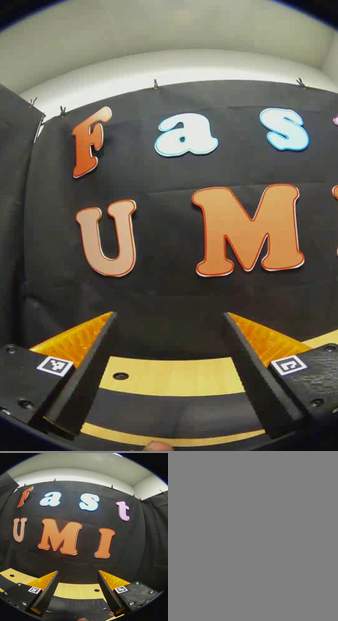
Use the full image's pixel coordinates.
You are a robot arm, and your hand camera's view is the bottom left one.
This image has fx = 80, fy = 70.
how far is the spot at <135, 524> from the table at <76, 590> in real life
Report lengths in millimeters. approximately 1114 millimeters
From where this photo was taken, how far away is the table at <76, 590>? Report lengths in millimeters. approximately 521 millimeters
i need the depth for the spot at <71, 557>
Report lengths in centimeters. approximately 62 centimeters
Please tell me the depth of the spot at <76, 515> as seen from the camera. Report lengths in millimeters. approximately 662 millimeters
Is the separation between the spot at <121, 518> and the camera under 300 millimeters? no
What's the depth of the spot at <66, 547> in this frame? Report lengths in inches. approximately 24 inches
